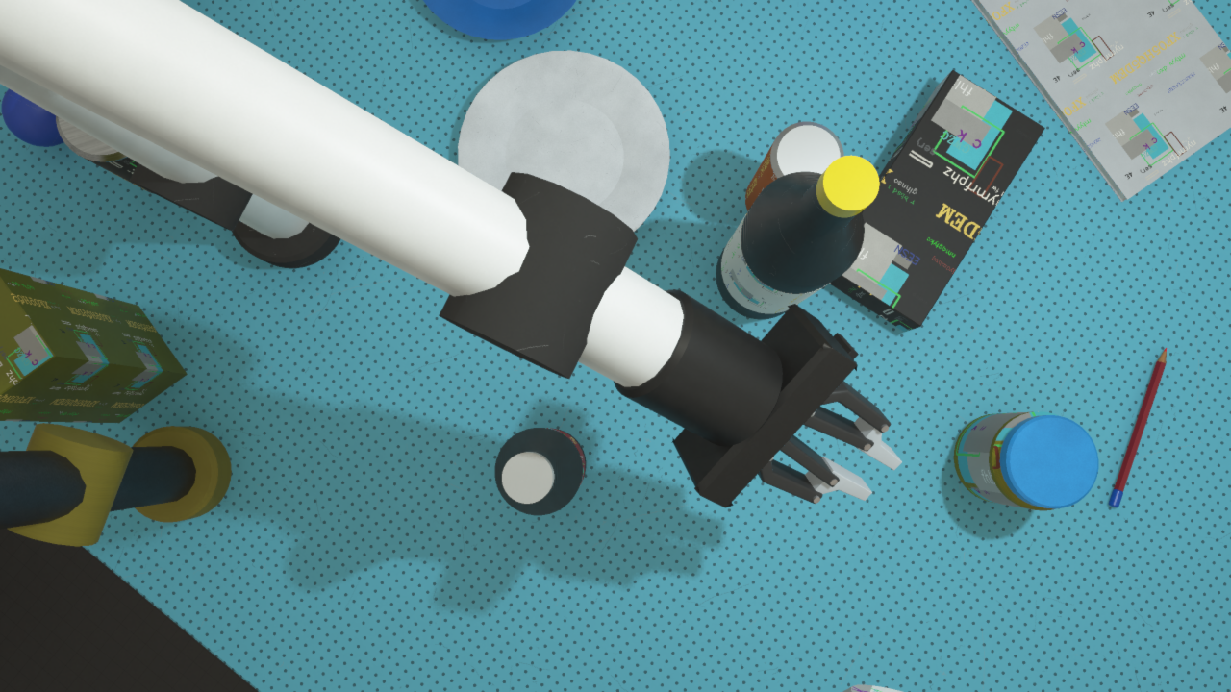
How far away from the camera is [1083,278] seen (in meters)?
0.814

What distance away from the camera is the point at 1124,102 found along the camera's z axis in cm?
81.8

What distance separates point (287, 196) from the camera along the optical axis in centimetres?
38.2

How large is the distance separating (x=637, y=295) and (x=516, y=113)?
408mm

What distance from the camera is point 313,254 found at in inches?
30.70

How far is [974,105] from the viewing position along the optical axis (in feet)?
2.569

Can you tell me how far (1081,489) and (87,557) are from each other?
1.602m

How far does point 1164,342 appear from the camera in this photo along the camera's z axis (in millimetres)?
810

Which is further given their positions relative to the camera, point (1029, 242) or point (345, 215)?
point (1029, 242)

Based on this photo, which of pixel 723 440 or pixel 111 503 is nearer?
pixel 723 440

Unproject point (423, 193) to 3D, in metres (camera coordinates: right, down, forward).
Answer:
(-0.079, -0.063, 0.397)

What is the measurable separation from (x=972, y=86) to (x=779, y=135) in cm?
20.9

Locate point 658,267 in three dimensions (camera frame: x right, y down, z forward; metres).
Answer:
(0.036, -0.066, 0.811)

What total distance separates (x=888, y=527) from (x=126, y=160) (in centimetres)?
66.0

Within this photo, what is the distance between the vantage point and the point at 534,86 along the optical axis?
0.813 m

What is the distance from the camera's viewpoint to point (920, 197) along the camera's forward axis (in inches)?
30.54

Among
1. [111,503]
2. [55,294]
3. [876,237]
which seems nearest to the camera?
[111,503]
